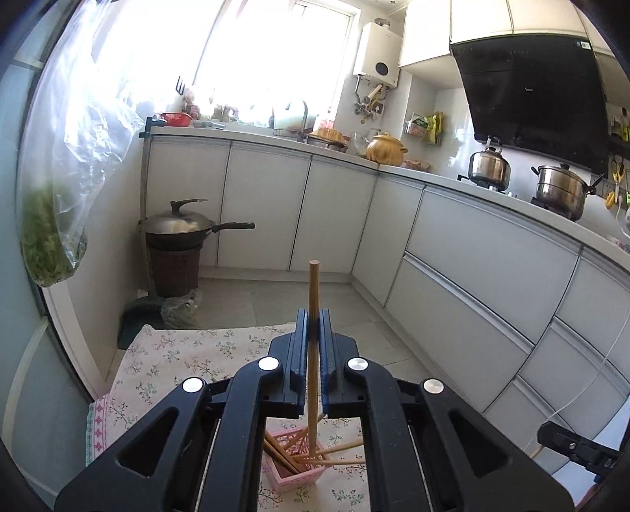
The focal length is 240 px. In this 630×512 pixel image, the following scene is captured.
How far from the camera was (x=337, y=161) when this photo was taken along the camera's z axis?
1.19 metres

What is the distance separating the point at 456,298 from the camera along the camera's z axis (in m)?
0.79

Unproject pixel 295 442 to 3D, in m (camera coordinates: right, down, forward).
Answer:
(-0.027, 0.260, 0.268)

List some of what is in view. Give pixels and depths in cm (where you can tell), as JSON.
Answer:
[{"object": "lidded wok", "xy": [177, 227], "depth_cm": 79.4}, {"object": "floral tablecloth", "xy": [177, 355], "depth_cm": 43.2}, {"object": "pink lattice holder", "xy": [291, 479]}, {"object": "wooden chopstick", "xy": [313, 288], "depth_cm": 12.3}]

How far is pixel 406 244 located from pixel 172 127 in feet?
3.97

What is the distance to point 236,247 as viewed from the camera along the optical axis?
121.0cm

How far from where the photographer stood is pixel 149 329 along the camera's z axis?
1.597 feet

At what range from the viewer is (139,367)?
0.36m

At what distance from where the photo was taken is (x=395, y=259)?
1.14 m

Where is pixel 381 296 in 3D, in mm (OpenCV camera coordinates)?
(347, 202, 1225)

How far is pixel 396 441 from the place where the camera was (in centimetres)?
4.4

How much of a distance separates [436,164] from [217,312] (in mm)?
1671

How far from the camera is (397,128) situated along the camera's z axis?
150.9 cm

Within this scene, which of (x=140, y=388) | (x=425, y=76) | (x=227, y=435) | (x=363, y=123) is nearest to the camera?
(x=227, y=435)

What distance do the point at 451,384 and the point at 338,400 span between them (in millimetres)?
964

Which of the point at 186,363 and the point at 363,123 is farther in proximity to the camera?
the point at 363,123

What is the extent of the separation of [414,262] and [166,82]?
147.3cm

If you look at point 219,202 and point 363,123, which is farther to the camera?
point 363,123
